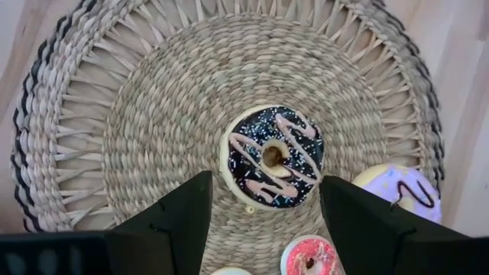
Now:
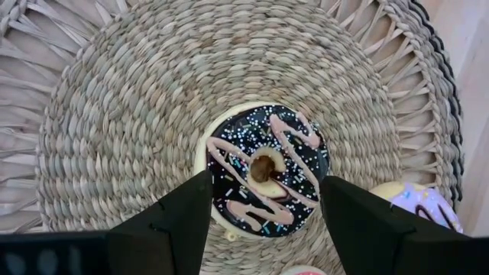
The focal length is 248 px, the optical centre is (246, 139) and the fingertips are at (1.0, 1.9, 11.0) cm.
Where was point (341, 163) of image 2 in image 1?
[336, 151]
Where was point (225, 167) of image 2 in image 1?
[243, 154]
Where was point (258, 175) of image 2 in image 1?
[269, 161]
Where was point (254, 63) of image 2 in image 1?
[261, 75]
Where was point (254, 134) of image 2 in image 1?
[264, 129]
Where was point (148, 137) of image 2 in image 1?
[182, 137]
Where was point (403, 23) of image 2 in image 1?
[382, 34]
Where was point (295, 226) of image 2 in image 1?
[299, 199]
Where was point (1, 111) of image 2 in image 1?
[77, 121]
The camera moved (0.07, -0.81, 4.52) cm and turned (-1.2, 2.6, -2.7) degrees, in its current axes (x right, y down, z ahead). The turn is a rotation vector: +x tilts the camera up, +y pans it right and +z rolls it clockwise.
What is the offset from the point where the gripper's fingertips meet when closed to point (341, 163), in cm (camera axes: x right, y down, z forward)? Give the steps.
Match in image 1: (336, 151)
Lens distortion: small
Corrected for the turn = (336, 151) rotated by (1.2, -2.6, 2.7) degrees = (323, 150)
Disparity in x = 323 - 341 = -18 px
Pixels from centre = 323 - 246 = 77 px
Depth = (focal length * move right - pixels from centre * move ahead) / disparity = (248 * 0.07 - 77 * 4.52) / (-18) = (17.36 - 348.04) / (-18) = -330.68 / (-18) = 18.4 cm
Right of the camera = (x - centre x) * depth / focal length = (341 - 246) * 18.4 / 248 = 7.0 cm
Down from the camera = (y - centre y) * depth / focal length = (163 - 139) * 18.4 / 248 = 1.8 cm
Offset = (right, down, depth) - fingertips = (7.0, 1.8, 18.4) - (1.0, 1.9, 11.0) = (6.0, -0.1, 7.4) cm
Between the fingers? no
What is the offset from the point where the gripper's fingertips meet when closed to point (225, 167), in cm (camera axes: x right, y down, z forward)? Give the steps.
Match in image 1: (243, 154)
Lens distortion: small
Corrected for the turn = (243, 154) rotated by (1.2, -2.6, 2.7) degrees = (231, 148)
Disparity in y = 148 - 167 = -19 px
Pixels from centre = 148 - 139 = 9 px
Depth = (focal length * move down - pixels from centre * move ahead) / disparity = (248 * (-0.81) - 9 * 4.52) / (-19) = (-200.88 - 40.68) / (-19) = -241.56 / (-19) = 12.7 cm
Right of the camera = (x - centre x) * depth / focal length = (225 - 246) * 12.7 / 248 = -1.1 cm
Down from the camera = (y - centre y) * depth / focal length = (167 - 139) * 12.7 / 248 = 1.4 cm
Offset = (right, down, depth) - fingertips = (-1.1, 1.4, 12.7) - (1.0, 1.9, 11.0) = (-2.1, -0.5, 1.7) cm
Between the fingers? no
